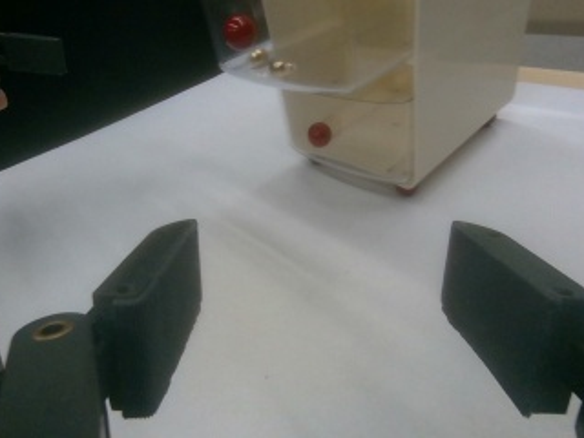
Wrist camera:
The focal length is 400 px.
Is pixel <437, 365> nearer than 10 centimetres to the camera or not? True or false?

false

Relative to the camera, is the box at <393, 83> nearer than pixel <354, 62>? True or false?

false

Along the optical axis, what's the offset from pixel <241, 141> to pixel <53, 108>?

From the viewpoint, pixel <53, 108> is farther than pixel <241, 141> by approximately 32.7 centimetres.

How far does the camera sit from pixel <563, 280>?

In camera coordinates, pixel <563, 280> has a depth of 7.2 centimetres.

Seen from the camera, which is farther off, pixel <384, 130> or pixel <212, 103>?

Of the pair pixel <384, 130> and pixel <212, 103>, the one farther out is pixel <212, 103>.

